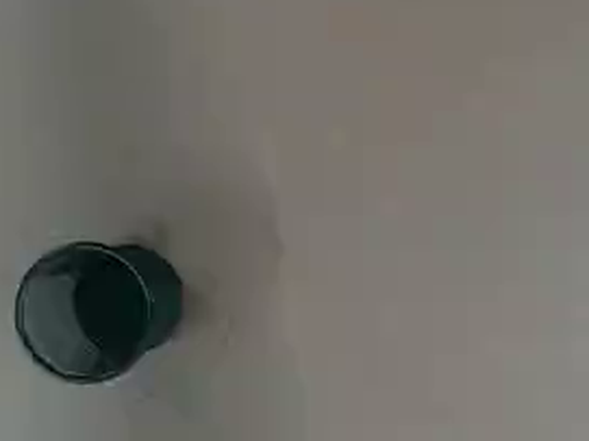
<question>Quick one: depth of the spot at (x=333, y=409)? In inches, please.</question>
<answer>That's 24.4 inches.</answer>
<question>What distance is the spot at (x=151, y=159) from the camera at? In inches, please.</question>
<answer>That's 25.1 inches.</answer>
<question>Are the camera and the spot at (x=16, y=107) less than 50 inches apart? (yes/no)</question>
<answer>Yes</answer>
<question>Estimate, in the real 3D scene, the distance from the spot at (x=151, y=159) to the spot at (x=333, y=409). In inches, please.</question>
<answer>Best guess: 9.0 inches.</answer>
<question>I'm wondering how far the spot at (x=16, y=107) is from the spot at (x=527, y=135). In inches, please.</question>
<answer>Around 15.0 inches, point to point.</answer>
<question>what is distance of the spot at (x=422, y=33) to the camera
In inches, please.</question>
<answer>I'd estimate 24.2 inches.</answer>
<question>I want to know how far the spot at (x=198, y=85) is from the camera. In inches, please.</question>
<answer>Roughly 25.0 inches.</answer>
<question>Tell me the distance from the camera to the spot at (x=527, y=135). In inches, please.</question>
<answer>I'd estimate 23.8 inches.</answer>
